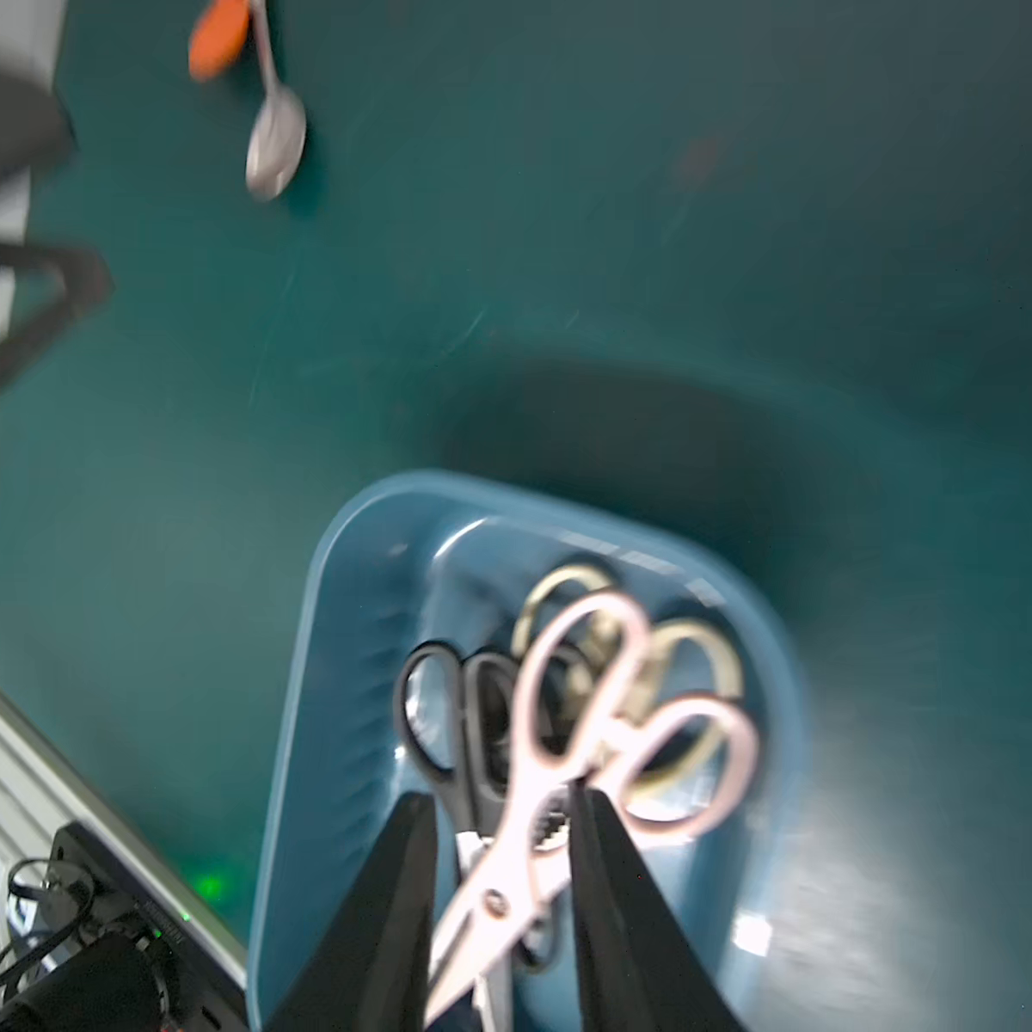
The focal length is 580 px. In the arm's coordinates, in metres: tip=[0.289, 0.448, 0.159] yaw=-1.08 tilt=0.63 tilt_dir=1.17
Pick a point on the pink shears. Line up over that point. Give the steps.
Pink shears: pixel (591, 714)
Spot straight below the gripper: (474, 840)
Gap right in the image ≈ -0.006 m (as if seen from straight overhead; perspective puts the point's pixel right of the landing spot)
Gap up in the image ≈ -0.014 m (as if seen from straight overhead; perspective puts the point's pixel above the landing spot)
Image right, in the arm's axes = (cos(yaw), sin(yaw)) = (cos(-1.08), sin(-1.08)) = (0.471, -0.882)
Image up, in the arm's axes = (-sin(yaw), cos(yaw)) = (0.882, 0.471)
Move = gap right × image right + gap up × image up = -0.006 × (0.471, -0.882) + (-0.014) × (0.882, 0.471) = (-0.015, -0.001) m
Goal = tip + move = (0.289, 0.448) + (-0.015, -0.001) = (0.274, 0.447) m
Distance to move = √((-0.015)² + (-0.001)²) = 0.015 m
Lined up already (within 0.02 m)? 0.015 < 0.02, so yes
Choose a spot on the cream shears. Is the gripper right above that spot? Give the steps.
Cream shears: pixel (697, 666)
Spot straight below the gripper: (474, 840)
Gap right in the image ≈ 0.026 m
Gap up in the image ≈ 0.000 m
Image right, in the arm's axes = (cos(yaw), sin(yaw)) = (cos(-1.08), sin(-1.08)) = (0.471, -0.882)
Image up, in the arm's axes = (-sin(yaw), cos(yaw)) = (0.882, 0.471)
Move = gap right × image right + gap up × image up = 0.026 × (0.471, -0.882) + 0.000 × (0.882, 0.471) = (0.012, -0.023) m
Goal = tip + move = (0.289, 0.448) + (0.012, -0.023) = (0.301, 0.425) m
Distance to move = √(0.012² + (-0.023)²) = 0.026 m
Lined up (within 0.02 m)? 0.026 ≥ 0.02, so no
